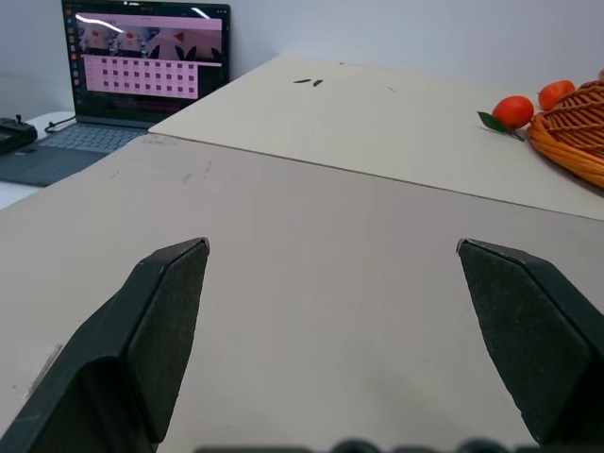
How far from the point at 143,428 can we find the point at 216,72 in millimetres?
706

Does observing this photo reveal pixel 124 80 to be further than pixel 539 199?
Yes

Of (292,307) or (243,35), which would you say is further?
(243,35)

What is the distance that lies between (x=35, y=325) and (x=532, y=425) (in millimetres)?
195

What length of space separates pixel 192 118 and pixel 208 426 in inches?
13.22

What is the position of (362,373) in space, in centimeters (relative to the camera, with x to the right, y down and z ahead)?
(2.7, 6.5, 16.2)

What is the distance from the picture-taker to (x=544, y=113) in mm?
395

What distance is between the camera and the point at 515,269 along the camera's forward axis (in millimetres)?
78

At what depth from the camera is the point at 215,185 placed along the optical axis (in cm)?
29.1

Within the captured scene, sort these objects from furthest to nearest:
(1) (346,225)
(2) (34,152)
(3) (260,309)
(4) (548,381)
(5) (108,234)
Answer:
1. (2) (34,152)
2. (1) (346,225)
3. (5) (108,234)
4. (3) (260,309)
5. (4) (548,381)

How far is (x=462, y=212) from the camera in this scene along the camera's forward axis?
0.927 ft

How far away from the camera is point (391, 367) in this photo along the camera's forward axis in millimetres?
165

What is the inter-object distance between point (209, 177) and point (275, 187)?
0.178 ft

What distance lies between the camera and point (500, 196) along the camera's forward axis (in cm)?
30.6

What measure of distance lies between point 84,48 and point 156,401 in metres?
0.821

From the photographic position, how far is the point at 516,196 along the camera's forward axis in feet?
1.009

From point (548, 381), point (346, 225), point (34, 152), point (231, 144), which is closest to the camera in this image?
point (548, 381)

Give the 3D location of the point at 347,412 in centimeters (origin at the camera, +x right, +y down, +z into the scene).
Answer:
(1.9, 7.5, 14.6)

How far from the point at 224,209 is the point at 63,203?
109mm

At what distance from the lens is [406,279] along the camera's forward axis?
0.708 feet

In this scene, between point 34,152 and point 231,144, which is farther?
point 34,152

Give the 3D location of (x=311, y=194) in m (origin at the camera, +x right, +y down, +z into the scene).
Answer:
(0.008, -0.023, 0.289)

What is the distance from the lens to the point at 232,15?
0.660m
